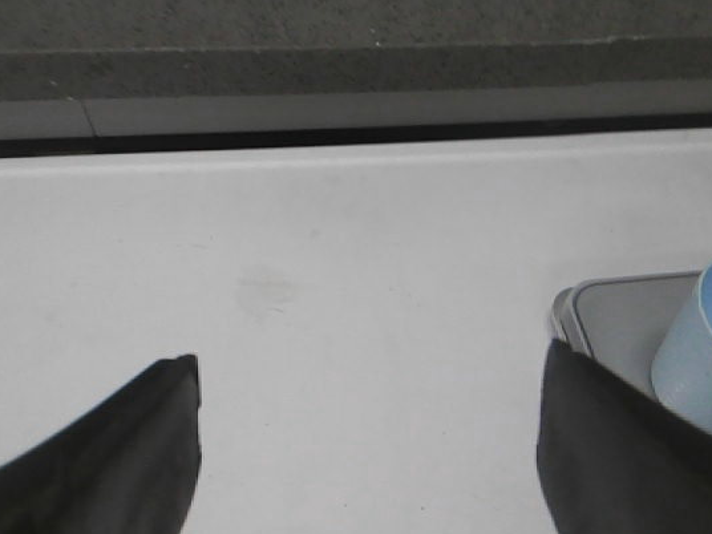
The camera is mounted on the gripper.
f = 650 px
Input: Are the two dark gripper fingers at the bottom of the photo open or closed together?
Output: The gripper fingers are open, with a wide gap between them.
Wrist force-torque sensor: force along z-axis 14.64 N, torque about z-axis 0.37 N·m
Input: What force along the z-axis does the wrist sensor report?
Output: 14.64 N
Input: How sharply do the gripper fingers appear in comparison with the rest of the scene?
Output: The gripper fingers appear blurred and out of focus, whereas the rest of the scene is sharper.
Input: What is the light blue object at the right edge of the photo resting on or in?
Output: A grey tray-like object
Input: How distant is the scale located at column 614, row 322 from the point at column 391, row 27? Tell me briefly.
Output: roughly 24.7 cm
